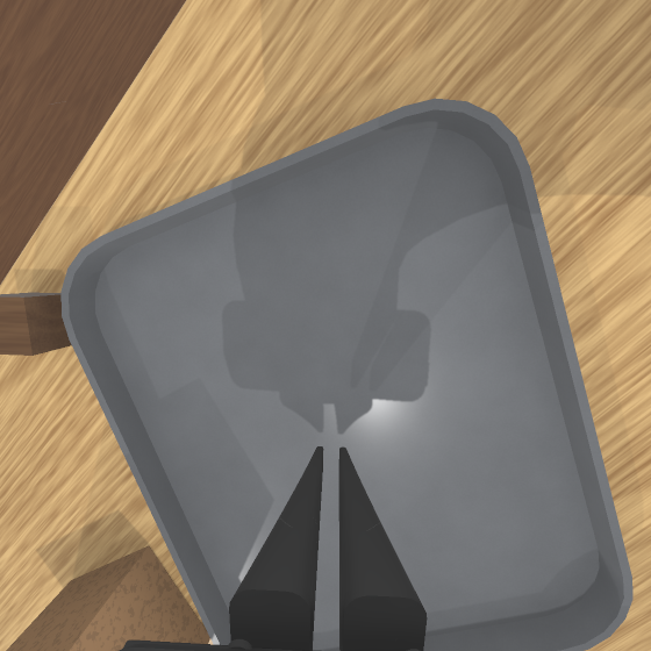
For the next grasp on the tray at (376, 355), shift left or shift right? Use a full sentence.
Horizontally, the tray is offset from the gripper to the right.
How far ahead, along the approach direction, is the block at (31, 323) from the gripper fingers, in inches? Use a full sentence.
The axial distance from the jaws to the block at (31, 323) is 0.4 inches.
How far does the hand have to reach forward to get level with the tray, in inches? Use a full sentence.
The axial distance from the jaws to the tray is 0.8 inches.
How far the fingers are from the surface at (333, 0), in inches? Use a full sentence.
The surface at (333, 0) lies roughly 7.6 inches from the fingertips.
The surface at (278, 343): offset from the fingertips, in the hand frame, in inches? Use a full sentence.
Expressed in the hand's own frame, the displacement to the surface at (278, 343) is 1.0 inches left, 1.8 inches up and 0.9 inches forward.
